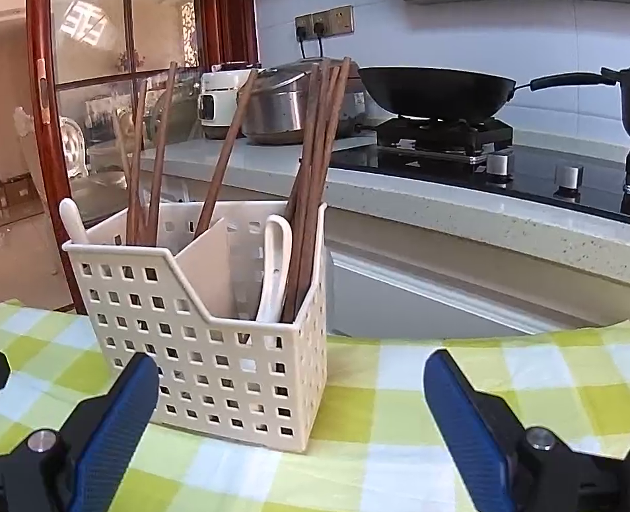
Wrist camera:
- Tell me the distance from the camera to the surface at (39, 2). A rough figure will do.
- Approximately 882 mm.
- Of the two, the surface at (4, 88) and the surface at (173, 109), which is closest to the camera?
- The surface at (173, 109).
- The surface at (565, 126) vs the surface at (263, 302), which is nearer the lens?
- The surface at (263, 302).
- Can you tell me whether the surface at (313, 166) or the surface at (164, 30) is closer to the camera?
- The surface at (313, 166).
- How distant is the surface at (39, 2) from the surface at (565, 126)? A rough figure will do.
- Approximately 1538 mm.
